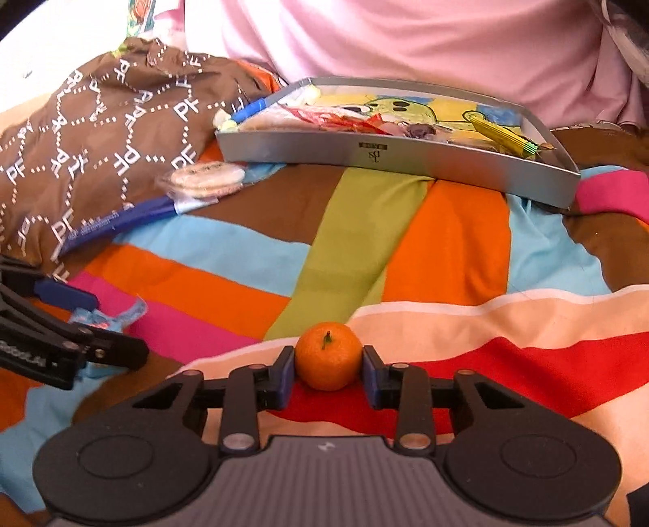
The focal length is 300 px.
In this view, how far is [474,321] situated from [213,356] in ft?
0.528

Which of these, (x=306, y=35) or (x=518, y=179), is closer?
(x=518, y=179)

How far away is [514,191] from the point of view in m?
0.208

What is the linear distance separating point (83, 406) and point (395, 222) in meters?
0.239

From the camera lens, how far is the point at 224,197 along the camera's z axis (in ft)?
0.850

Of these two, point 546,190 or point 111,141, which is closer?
point 546,190

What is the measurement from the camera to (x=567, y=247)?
17.4 cm

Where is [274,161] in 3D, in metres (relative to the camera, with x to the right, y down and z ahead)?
(-0.053, -0.119, 0.277)

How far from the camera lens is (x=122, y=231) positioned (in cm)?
22.6

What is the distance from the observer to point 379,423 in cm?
13.2

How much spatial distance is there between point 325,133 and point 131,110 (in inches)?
10.59

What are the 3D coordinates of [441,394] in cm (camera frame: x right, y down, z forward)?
(3.7, 3.6, 8.7)

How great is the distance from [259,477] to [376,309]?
5.65 inches

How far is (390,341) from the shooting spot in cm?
17.0

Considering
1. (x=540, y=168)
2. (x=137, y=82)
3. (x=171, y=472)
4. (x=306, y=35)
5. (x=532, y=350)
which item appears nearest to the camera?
(x=171, y=472)

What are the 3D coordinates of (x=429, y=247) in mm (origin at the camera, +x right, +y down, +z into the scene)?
(70, -24, 198)

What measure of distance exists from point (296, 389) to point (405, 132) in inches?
8.83

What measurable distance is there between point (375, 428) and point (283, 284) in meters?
0.117

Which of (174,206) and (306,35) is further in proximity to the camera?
(306,35)

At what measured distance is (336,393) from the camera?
0.134 meters

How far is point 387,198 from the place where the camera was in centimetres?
22.1

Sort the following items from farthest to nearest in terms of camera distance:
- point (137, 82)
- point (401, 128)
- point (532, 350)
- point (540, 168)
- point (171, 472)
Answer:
point (137, 82)
point (401, 128)
point (540, 168)
point (532, 350)
point (171, 472)

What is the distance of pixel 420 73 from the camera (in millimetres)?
353
